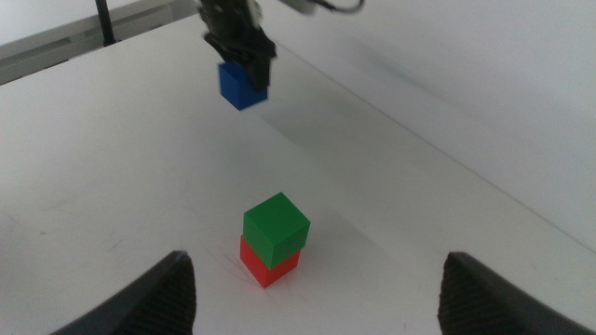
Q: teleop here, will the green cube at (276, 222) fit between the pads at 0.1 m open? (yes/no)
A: yes
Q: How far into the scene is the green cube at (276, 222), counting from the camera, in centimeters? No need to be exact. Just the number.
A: 43
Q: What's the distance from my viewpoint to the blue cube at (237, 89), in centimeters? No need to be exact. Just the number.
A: 56
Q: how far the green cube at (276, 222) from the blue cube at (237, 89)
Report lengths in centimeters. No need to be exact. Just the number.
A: 21
